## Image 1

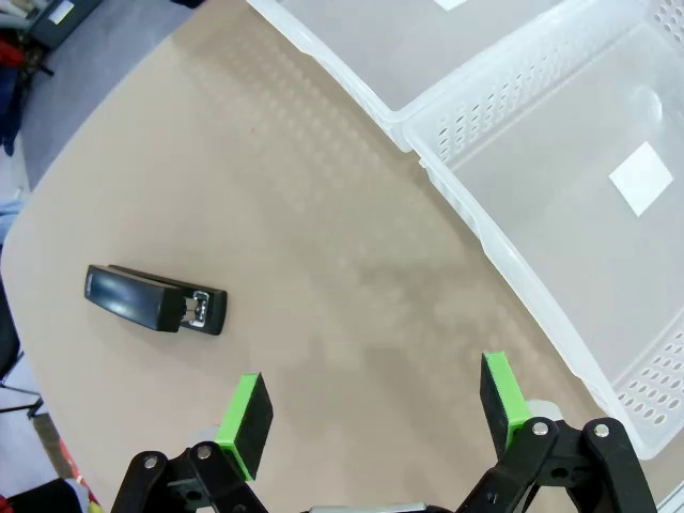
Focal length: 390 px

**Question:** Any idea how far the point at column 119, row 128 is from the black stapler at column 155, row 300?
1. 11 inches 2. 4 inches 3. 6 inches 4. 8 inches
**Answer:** 4.

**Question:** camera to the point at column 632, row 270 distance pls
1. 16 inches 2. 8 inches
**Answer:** 2.

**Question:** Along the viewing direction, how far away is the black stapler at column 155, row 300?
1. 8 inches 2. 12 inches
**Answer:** 1.

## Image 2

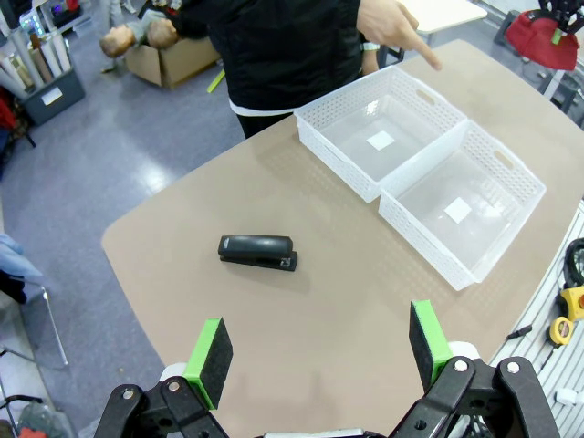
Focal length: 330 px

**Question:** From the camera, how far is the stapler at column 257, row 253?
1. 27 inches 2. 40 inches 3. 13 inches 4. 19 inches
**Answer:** 4.

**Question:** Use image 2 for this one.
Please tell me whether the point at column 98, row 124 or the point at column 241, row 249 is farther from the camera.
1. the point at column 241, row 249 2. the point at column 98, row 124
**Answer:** 2.

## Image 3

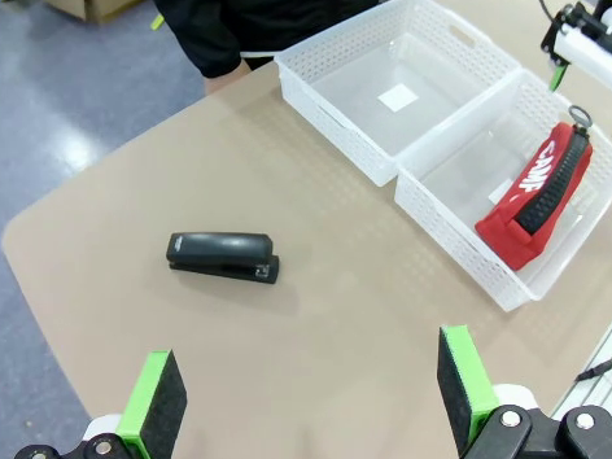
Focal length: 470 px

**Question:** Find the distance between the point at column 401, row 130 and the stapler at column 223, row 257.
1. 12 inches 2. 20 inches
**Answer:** 1.

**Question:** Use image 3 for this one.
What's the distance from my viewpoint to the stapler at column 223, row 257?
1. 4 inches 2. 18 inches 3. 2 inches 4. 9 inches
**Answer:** 2.

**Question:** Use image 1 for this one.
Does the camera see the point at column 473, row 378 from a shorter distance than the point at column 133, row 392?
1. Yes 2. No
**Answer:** 1.

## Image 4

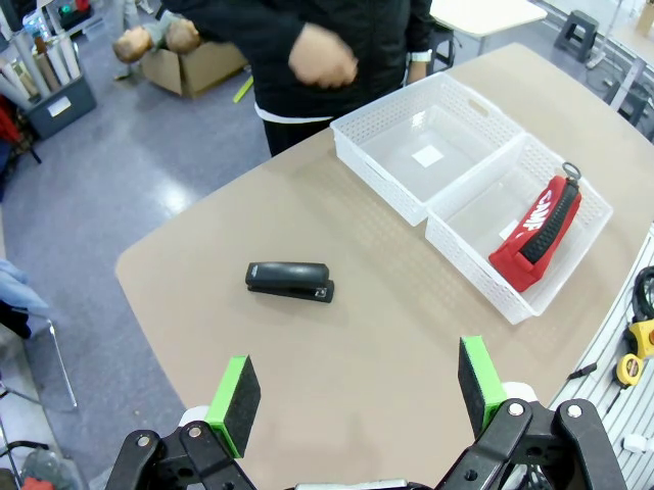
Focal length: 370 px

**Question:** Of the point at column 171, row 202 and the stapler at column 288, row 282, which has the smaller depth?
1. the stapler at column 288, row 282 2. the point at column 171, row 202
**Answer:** 1.

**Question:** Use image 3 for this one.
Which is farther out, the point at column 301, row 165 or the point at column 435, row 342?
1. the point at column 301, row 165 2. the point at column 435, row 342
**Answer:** 1.

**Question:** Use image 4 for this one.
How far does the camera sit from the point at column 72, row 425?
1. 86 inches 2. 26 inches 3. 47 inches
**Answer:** 3.

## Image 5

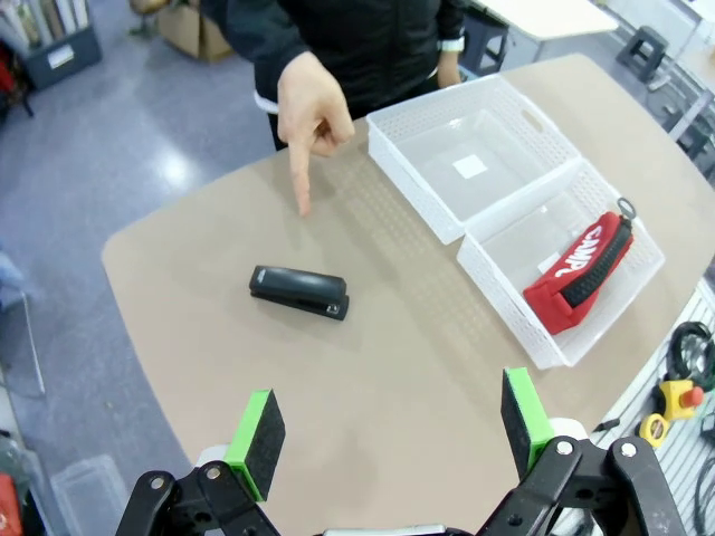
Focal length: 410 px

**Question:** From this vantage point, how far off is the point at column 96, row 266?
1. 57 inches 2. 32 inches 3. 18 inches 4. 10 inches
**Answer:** 1.

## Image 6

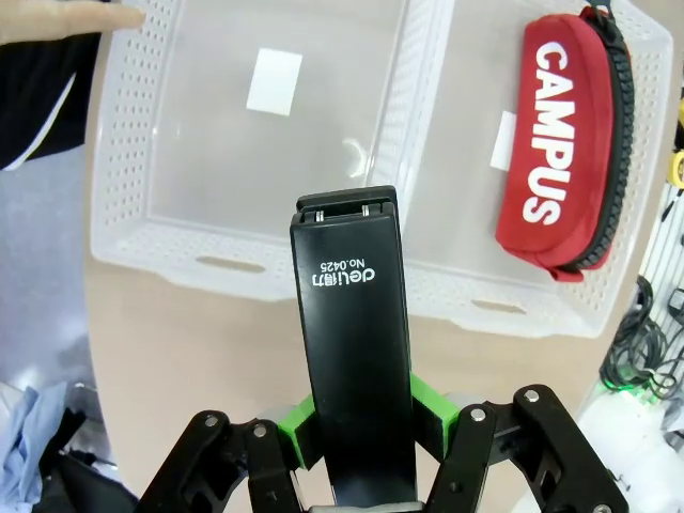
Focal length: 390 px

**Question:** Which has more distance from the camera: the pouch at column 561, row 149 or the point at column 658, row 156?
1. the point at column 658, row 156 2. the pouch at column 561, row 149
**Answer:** 1.

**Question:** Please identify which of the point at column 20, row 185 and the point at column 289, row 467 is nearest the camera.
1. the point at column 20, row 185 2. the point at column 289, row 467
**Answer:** 2.

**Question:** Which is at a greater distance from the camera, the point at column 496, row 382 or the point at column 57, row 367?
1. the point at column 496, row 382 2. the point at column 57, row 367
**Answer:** 2.

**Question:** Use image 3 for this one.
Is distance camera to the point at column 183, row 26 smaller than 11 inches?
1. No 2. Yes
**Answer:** 1.

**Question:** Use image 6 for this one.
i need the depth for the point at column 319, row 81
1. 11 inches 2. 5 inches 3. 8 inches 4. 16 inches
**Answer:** 1.

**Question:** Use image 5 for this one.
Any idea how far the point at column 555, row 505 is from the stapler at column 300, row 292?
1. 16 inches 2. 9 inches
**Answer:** 1.

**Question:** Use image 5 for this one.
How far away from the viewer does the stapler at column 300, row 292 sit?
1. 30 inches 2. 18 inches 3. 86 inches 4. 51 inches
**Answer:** 2.

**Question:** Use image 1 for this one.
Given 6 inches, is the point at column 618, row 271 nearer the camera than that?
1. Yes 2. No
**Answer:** 2.

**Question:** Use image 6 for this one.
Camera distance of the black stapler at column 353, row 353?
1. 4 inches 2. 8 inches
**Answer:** 1.

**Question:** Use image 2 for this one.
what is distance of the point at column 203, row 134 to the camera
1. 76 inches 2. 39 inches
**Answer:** 1.

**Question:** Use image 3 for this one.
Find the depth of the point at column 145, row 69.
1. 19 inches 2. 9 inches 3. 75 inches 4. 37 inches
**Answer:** 3.

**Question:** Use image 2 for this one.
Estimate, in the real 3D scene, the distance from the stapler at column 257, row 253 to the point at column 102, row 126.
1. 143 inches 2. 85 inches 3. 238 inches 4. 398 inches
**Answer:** 2.

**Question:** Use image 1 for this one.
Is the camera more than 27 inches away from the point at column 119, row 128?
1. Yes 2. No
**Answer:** 2.

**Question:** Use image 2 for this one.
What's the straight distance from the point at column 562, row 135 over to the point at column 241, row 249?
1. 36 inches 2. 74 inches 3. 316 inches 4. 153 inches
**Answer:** 1.

